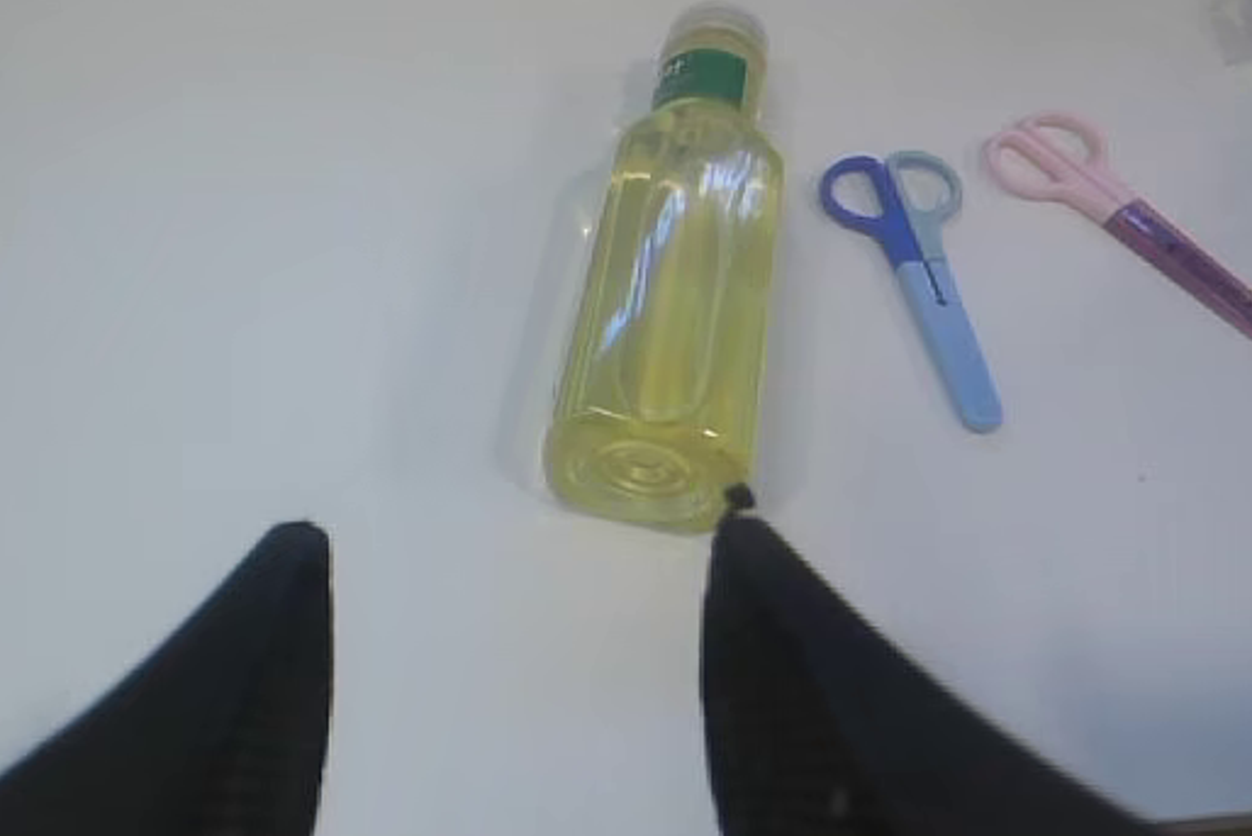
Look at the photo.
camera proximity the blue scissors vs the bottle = The bottle
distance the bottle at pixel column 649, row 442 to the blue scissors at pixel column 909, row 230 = 16.5 cm
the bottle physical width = 5.7 cm
